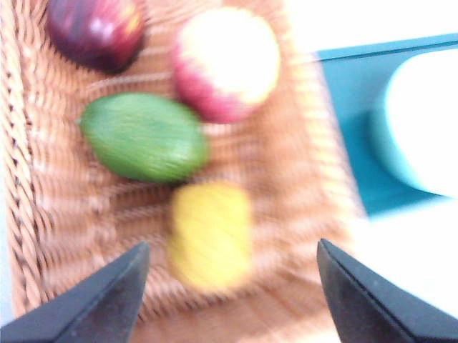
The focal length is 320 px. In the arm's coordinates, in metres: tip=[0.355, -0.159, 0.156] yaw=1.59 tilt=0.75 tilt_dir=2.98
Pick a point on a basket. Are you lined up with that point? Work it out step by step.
Basket: at (75, 214)
Where the gripper would land if lowered vertically: (215, 268)
Error right in the picture ≈ -0.090 m
Error up in the picture ≈ 0.036 m
Picture right, in the arm's axes = (cos(yaw), sin(yaw)) = (cos(1.59), sin(1.59)) = (-0.019, 1.000)
Picture up, in the arm's axes = (-sin(yaw), cos(yaw)) = (-1.000, -0.019)
Move = error right × picture right + error up × picture up = -0.090 × (-0.019, 1.000) + 0.036 × (-1.000, -0.019) = (-0.034, -0.091) m
Goal = tip + move = (0.355, -0.159) + (-0.034, -0.091) = (0.321, -0.250) m
Length of the move = √((-0.034)² + (-0.091)²) = 0.097 m
Lined up (within 0.02 m)? 0.097 ≥ 0.02, so no
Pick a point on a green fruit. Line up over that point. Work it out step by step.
Green fruit: at (145, 136)
Where the gripper would land if lowered vertically: (215, 268)
Error right in the picture ≈ -0.046 m
Error up in the picture ≈ 0.079 m
Picture right, in the arm's axes = (cos(yaw), sin(yaw)) = (cos(1.59), sin(1.59)) = (-0.019, 1.000)
Picture up, in the arm's axes = (-sin(yaw), cos(yaw)) = (-1.000, -0.019)
Move = error right × picture right + error up × picture up = -0.046 × (-0.019, 1.000) + 0.079 × (-1.000, -0.019) = (-0.078, -0.048) m
Goal = tip + move = (0.355, -0.159) + (-0.078, -0.048) = (0.277, -0.207) m
Length of the move = √((-0.078)² + (-0.048)²) = 0.092 m
Lined up to begin with (within 0.02 m)? 0.092 ≥ 0.02, so no
